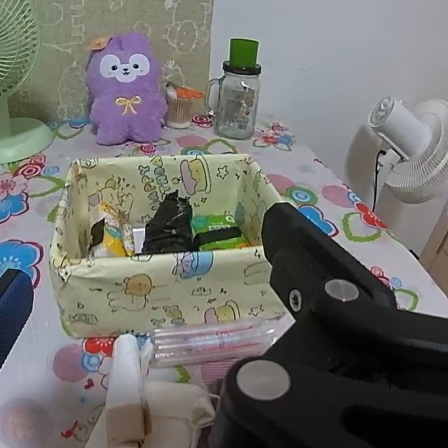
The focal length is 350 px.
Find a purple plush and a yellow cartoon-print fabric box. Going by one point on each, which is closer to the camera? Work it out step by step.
Purple plush: at (121, 71), depth ≈ 58.7 cm
Yellow cartoon-print fabric box: at (103, 296), depth ≈ 23.2 cm
Comparison: 23.2 < 58.7
Closer: yellow cartoon-print fabric box
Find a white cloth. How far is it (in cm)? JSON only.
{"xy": [181, 408], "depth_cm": 19.1}
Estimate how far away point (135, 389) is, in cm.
19.6
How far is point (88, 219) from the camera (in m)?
0.350
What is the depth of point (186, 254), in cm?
22.8
